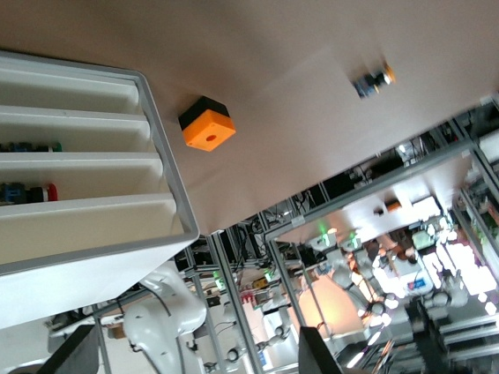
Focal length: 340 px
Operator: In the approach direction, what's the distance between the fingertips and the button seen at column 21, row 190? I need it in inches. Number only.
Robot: 11
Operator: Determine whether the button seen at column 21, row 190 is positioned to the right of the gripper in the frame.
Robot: no
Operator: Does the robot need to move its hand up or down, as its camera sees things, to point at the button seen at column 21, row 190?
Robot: up
